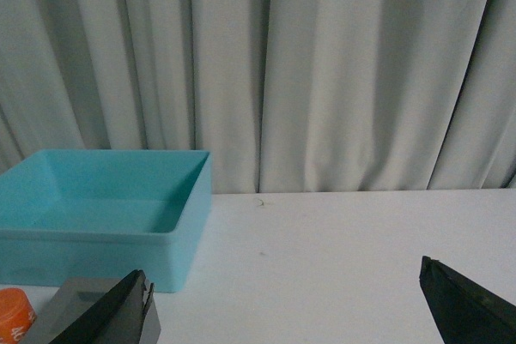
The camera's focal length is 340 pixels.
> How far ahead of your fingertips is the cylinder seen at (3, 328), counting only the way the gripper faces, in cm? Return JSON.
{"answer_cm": 13.8}
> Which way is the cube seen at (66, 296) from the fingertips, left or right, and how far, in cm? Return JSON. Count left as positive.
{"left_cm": 18.4}
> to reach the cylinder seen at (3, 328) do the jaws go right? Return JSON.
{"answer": false}
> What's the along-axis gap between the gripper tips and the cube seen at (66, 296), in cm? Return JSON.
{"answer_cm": 16.7}
